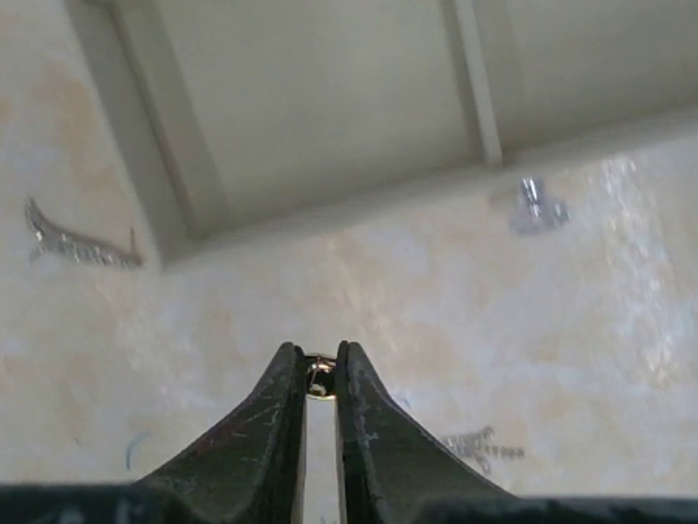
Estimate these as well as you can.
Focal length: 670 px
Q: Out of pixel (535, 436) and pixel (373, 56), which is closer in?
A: pixel (373, 56)
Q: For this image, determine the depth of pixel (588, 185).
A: roughly 210 mm
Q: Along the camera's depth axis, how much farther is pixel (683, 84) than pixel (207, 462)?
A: roughly 111 mm
